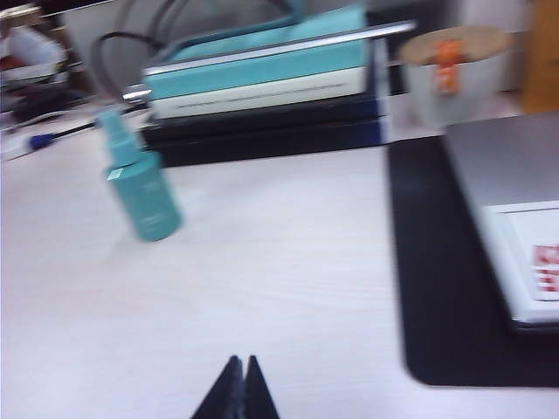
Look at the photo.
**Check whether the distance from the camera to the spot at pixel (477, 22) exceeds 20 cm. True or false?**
true

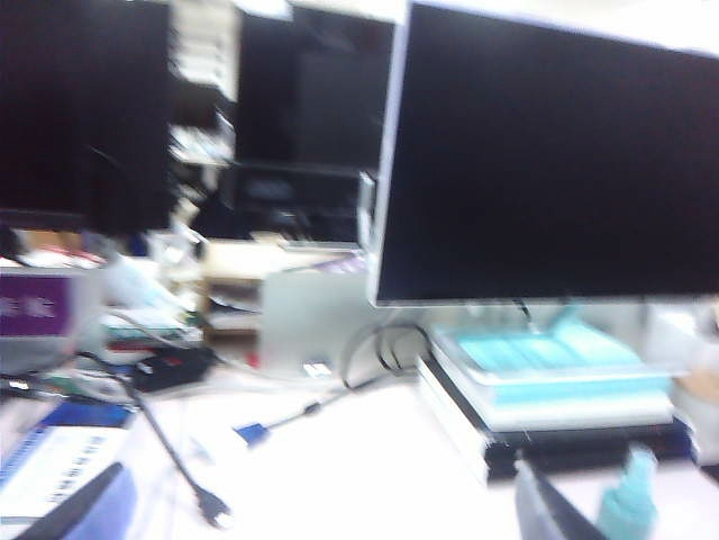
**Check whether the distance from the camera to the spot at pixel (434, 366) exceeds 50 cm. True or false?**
true

